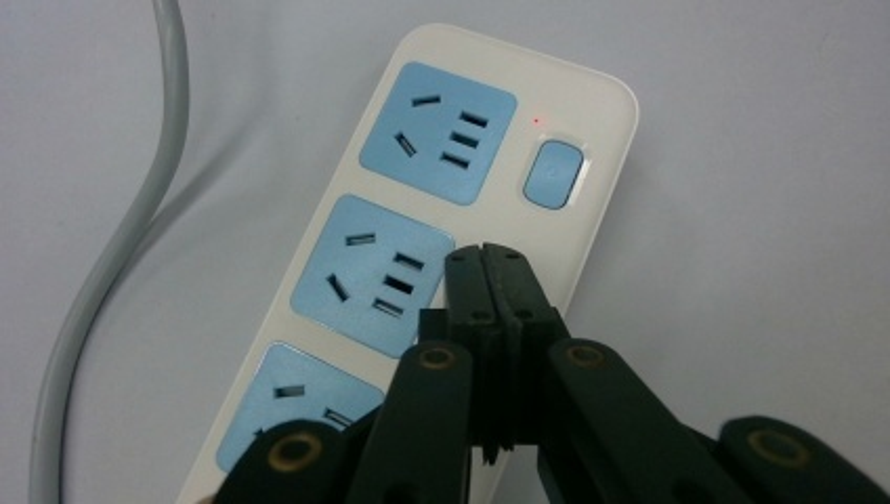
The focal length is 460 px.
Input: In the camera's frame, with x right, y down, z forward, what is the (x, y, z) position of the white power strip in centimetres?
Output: (1.3, -1.6, 11.7)
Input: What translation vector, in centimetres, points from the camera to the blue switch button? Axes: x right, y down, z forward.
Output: (2.7, -2.0, 11.6)
